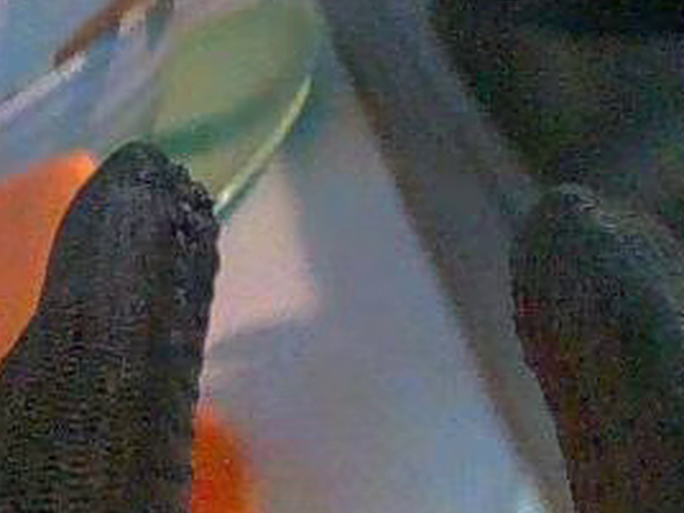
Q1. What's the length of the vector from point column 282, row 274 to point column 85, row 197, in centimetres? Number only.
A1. 20.9

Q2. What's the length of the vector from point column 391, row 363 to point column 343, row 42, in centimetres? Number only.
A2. 20.8

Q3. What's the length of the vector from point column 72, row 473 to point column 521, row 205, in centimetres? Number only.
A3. 22.9

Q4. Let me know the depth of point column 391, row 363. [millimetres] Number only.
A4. 252

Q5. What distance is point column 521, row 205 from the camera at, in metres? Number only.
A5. 0.282

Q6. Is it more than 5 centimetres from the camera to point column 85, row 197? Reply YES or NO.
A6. YES

